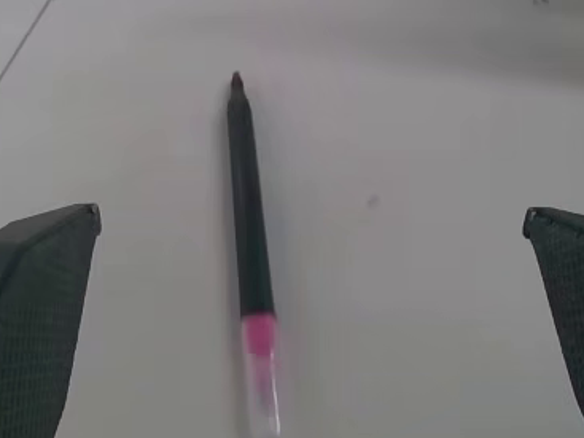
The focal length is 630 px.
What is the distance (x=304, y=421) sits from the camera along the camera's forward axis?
0.169 m

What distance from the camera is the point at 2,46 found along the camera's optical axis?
0.258 metres

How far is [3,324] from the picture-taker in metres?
0.067

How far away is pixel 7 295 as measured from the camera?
68 mm

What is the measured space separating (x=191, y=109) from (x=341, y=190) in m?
0.065

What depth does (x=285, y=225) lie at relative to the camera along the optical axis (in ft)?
0.657

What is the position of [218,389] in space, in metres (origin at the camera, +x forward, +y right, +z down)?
(0.174, -0.020, 0.046)

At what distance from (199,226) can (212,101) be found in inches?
2.11

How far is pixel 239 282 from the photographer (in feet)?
0.616

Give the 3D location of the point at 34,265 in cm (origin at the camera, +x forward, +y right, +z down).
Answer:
(7.5, -3.1, 0.6)

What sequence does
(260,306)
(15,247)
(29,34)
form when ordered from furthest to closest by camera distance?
(29,34) → (260,306) → (15,247)

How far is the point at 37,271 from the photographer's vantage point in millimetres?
76

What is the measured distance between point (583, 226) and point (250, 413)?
0.352 feet

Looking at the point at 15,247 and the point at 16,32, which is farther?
the point at 16,32

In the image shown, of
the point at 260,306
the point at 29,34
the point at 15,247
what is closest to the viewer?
the point at 15,247

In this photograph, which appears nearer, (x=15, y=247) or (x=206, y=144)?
(x=15, y=247)

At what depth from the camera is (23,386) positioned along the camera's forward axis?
72 mm

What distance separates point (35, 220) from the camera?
8.8 cm

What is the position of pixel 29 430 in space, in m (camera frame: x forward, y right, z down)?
(0.073, -0.031, 0.025)

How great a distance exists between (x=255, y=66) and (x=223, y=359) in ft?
0.372

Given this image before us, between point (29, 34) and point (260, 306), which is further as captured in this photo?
point (29, 34)

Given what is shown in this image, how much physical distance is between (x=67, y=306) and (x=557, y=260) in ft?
0.239
